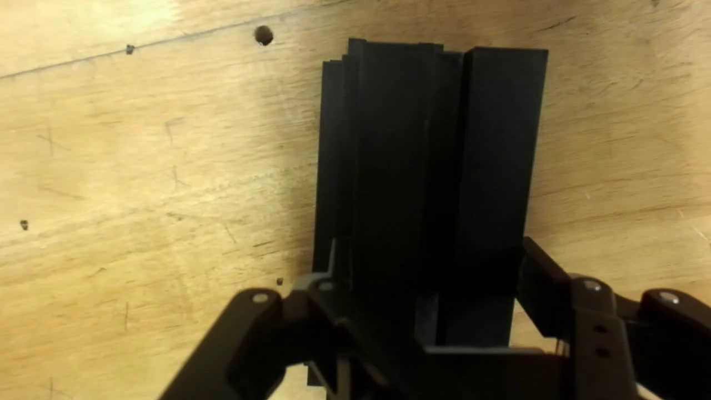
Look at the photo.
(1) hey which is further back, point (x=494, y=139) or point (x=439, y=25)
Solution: point (x=439, y=25)
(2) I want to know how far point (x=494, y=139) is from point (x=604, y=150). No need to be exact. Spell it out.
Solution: twelve centimetres
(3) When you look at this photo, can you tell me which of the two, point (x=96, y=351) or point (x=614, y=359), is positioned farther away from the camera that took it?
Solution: point (x=96, y=351)
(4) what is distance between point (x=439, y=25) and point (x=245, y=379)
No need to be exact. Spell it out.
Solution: nineteen centimetres
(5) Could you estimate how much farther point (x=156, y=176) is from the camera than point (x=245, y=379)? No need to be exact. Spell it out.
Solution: thirteen centimetres
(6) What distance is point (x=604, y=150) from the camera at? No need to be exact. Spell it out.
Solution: twenty-two centimetres
